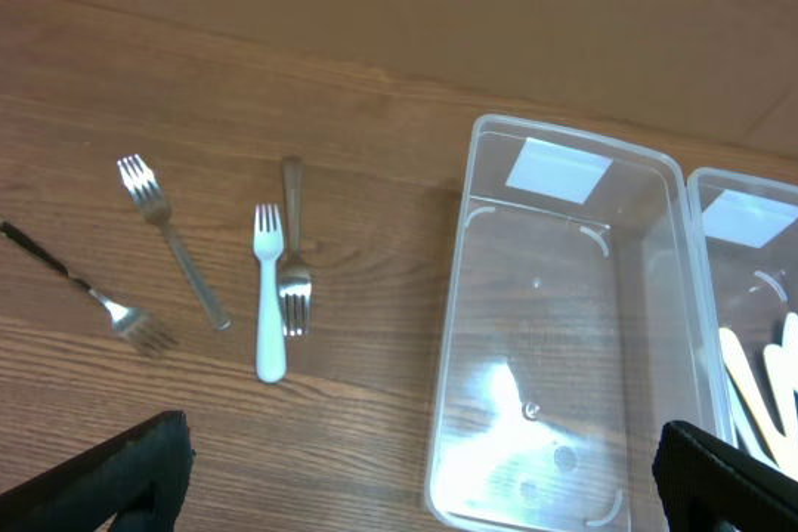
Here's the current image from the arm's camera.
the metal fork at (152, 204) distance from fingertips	41.5 cm.
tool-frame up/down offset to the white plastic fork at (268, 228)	8.4 cm down.
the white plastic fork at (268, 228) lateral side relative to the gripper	Left.
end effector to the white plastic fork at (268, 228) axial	32.6 cm.
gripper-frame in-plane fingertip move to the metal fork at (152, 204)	24.2 cm left; 6.4 cm down.
